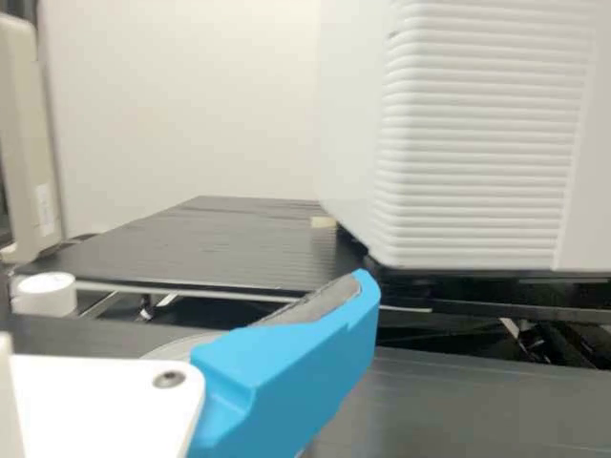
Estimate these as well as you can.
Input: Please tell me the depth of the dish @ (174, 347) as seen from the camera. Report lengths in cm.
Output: about 27.3 centimetres
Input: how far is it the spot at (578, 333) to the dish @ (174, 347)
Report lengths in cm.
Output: about 45.4 centimetres
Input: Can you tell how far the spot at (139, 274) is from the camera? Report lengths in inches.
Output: about 16.1 inches
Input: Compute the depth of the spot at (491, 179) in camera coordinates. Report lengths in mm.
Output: about 295 millimetres
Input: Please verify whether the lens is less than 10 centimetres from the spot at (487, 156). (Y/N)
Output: N
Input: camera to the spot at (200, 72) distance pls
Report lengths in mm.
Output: about 915 millimetres
